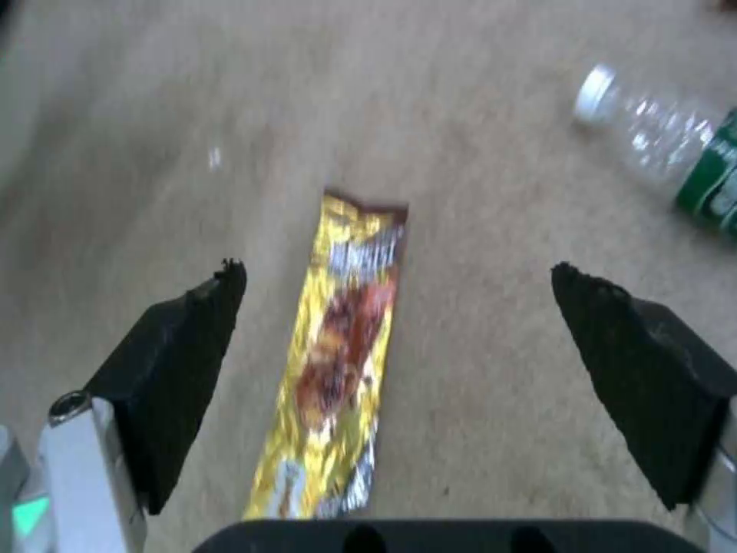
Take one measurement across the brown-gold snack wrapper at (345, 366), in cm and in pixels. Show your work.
True size ~ 6.9 cm
Edges: (288, 353), (383, 376)
Size in pixels = sqrt((383 - 288)**2 + (376 - 353)**2) = 98 px
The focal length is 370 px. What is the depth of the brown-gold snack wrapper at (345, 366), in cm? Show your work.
Distance = focal length * true size / size in pixels = 370 * 6.9 / 98 = 26.1 cm
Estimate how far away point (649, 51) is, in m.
0.359
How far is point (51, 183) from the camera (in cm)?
37.1
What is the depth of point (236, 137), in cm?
36.9
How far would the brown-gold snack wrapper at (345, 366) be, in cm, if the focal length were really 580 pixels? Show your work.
Distance = focal length * true size / size in pixels = 580 * 6.9 / 98 = 40.8 cm
